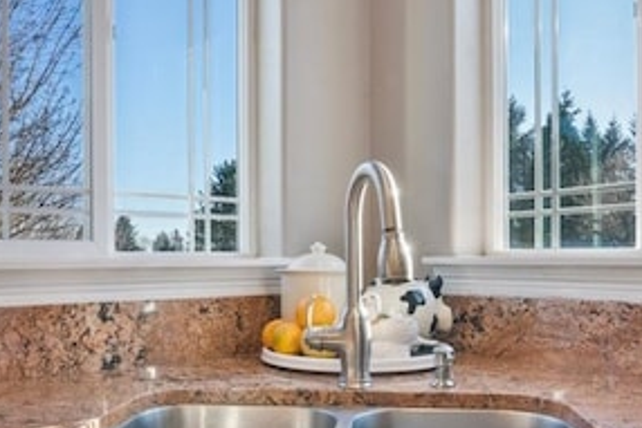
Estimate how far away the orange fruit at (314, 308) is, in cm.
157.8
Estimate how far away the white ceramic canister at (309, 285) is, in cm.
168.4
